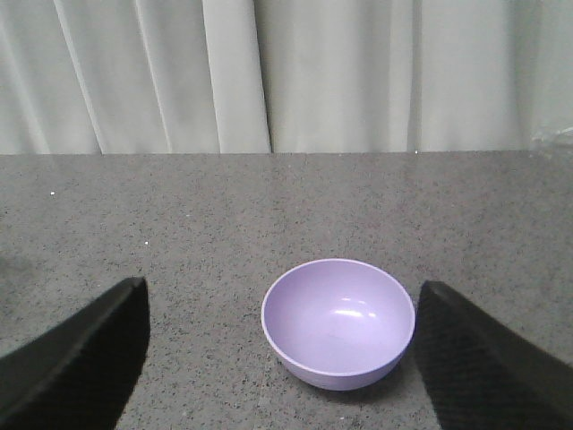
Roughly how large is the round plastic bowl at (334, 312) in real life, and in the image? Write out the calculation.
Physical size ~ 13.2 cm
Edge pixels: (300, 265), (381, 378)
Size in the image = sqrt((381 - 300)**2 + (378 - 265)**2) = 139 px
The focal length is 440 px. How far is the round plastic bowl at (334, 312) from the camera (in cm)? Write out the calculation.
Depth = focal length * physical size / size in the image = 440 * 13.2 / 139 = 41.8 cm
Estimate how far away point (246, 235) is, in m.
0.60
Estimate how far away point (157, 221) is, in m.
0.64
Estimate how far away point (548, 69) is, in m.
0.69
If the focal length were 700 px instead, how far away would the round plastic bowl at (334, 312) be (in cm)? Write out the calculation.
Depth = focal length * physical size / size in the image = 700 * 13.2 / 139 = 66.5 cm
